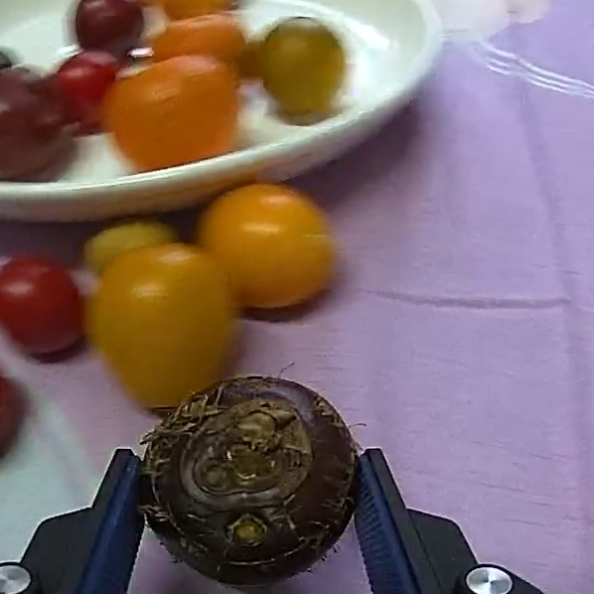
| the brown fruit at (249, 493) width (real) | 3.8 centimetres |
| farther object (the brown fruit at (249, 493) | the white plate at (382, 17)) | the white plate |
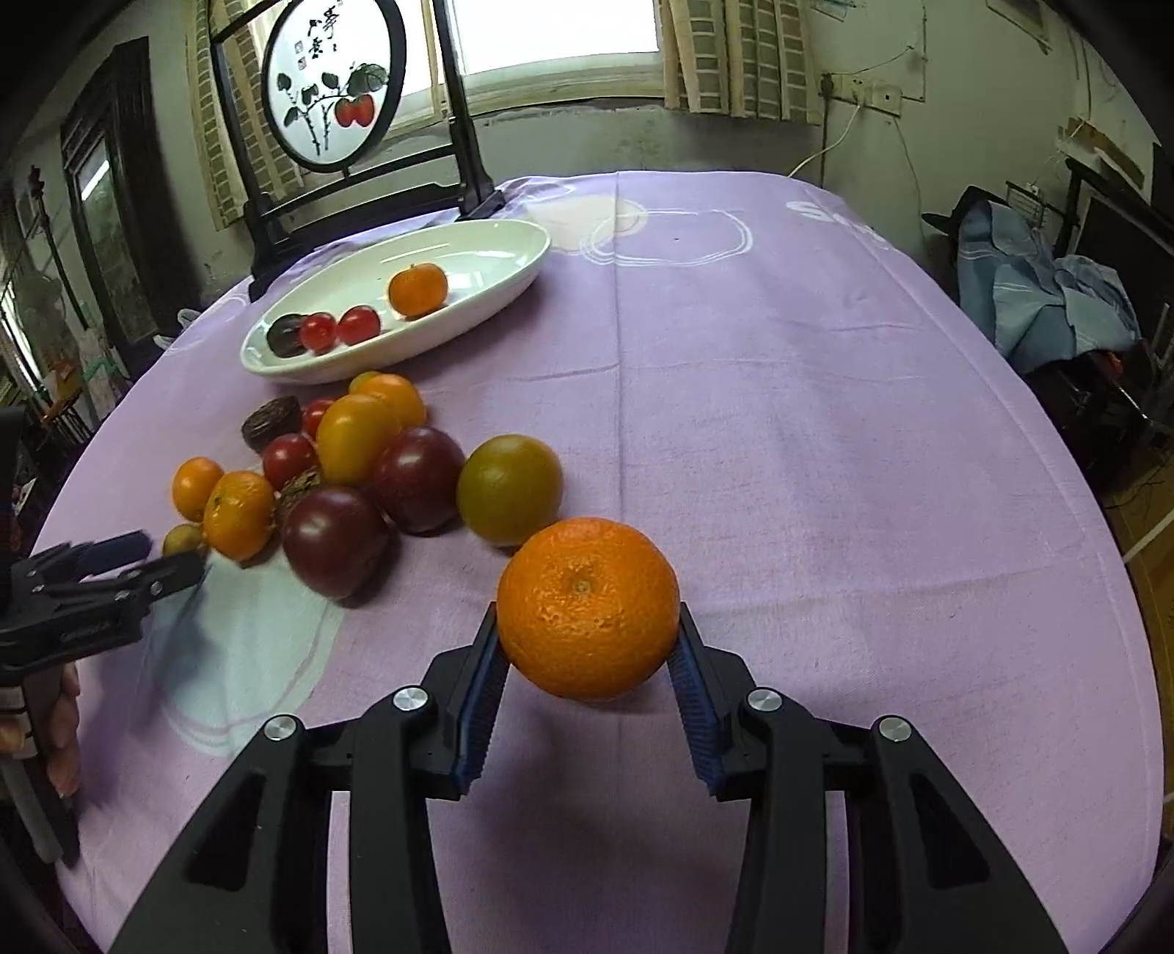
| the large orange at (588, 601) width (real) | 4.2 centimetres |
| farther object (the purple cloth at (743, 379) | the plate at (491, 263)) | the plate |
